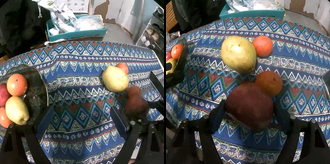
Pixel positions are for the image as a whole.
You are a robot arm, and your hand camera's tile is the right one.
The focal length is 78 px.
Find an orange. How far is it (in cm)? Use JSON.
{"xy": [269, 83], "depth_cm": 11.4}
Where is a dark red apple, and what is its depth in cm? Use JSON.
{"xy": [250, 106], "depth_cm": 8.1}
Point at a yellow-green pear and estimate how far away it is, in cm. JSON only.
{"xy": [238, 54], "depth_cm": 11.5}
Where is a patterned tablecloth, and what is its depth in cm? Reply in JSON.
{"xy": [303, 53], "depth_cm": 16.4}
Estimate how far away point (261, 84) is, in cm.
12.0
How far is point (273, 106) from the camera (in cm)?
9.7
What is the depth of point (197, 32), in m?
0.233
